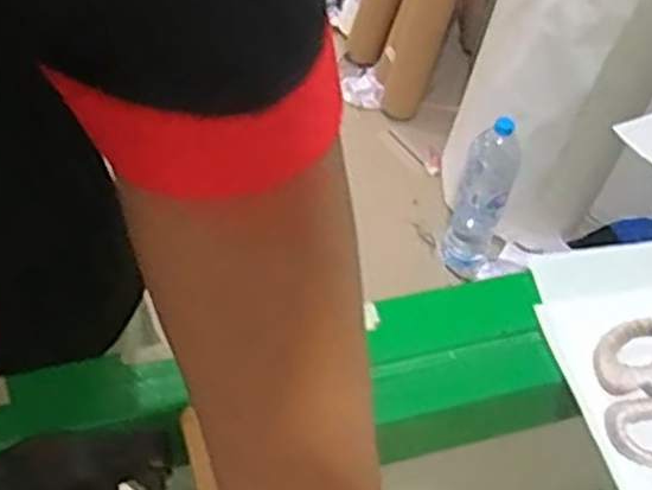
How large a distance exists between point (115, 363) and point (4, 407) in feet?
0.18

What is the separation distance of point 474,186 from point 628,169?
256 millimetres

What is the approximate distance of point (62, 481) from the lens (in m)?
0.39

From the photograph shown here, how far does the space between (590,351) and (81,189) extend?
298mm

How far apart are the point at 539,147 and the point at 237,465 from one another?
50.30 inches

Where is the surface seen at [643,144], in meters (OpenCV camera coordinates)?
(0.223, -0.070, 0.596)

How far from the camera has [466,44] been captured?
2.02 metres

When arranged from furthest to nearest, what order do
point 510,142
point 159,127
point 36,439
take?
point 510,142
point 36,439
point 159,127

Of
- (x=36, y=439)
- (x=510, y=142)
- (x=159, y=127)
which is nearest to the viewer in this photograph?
(x=159, y=127)

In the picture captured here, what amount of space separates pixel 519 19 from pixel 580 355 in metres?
1.14

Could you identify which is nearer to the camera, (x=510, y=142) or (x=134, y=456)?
(x=134, y=456)

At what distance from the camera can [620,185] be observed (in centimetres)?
135.1

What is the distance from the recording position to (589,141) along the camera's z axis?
1.38 meters

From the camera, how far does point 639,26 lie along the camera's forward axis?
1311 millimetres

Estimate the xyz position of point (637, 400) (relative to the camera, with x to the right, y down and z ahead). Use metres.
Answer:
(0.155, 0.078, 0.416)

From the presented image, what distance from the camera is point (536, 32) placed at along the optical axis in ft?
4.64

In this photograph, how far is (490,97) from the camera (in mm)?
1573

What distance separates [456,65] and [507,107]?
540mm

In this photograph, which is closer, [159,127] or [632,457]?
[159,127]

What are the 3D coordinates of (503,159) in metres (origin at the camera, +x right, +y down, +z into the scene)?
(0.300, -0.142, 1.442)

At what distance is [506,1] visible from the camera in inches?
59.95

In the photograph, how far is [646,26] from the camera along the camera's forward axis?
51.70 inches

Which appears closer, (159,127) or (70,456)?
(159,127)
